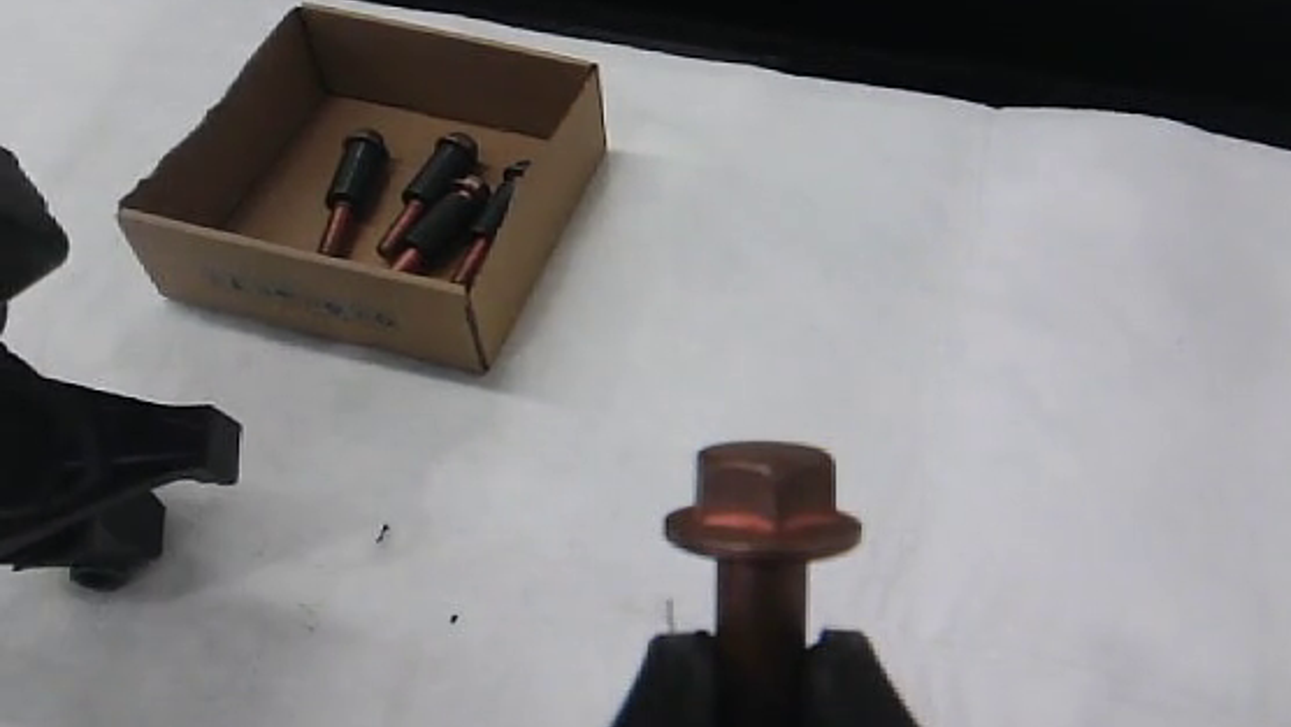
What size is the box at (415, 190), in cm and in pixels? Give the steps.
Physical span ≈ 16.2 cm
Endpoints: (187, 139), (563, 224)
Span in pixels = √((563 - 187)² + (224 - 139)²) = 385 px
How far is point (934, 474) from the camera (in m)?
0.447
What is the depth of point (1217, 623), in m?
0.416
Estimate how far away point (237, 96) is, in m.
0.511
